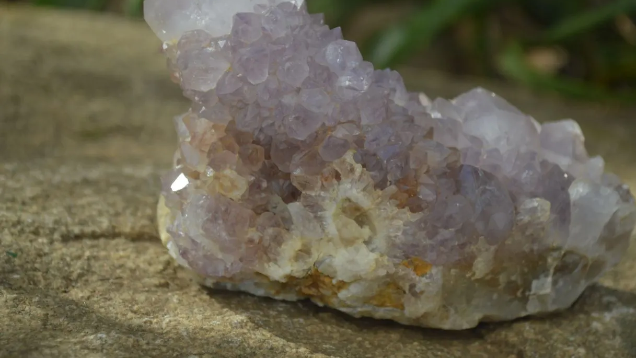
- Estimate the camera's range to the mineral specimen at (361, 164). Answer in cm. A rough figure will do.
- 24 centimetres
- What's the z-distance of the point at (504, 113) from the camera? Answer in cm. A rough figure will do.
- 26 centimetres
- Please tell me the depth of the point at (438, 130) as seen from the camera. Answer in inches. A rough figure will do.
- 10 inches
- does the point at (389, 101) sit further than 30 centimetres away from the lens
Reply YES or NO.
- NO
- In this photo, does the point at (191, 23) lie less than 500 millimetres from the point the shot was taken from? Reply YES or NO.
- YES
